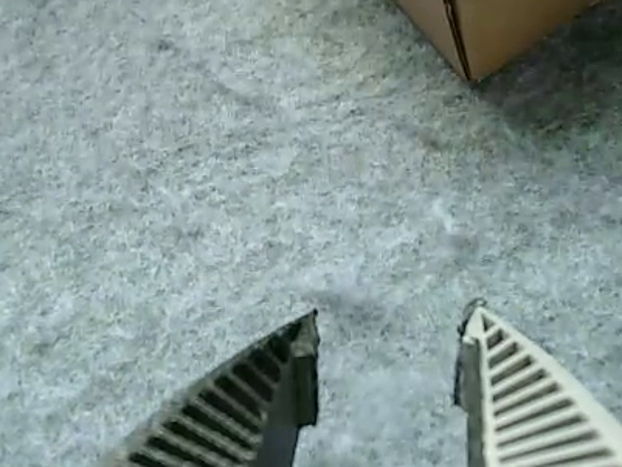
> Is the point at (79, 174) set back farther from the camera than the point at (484, 44)? Return a boolean.
true
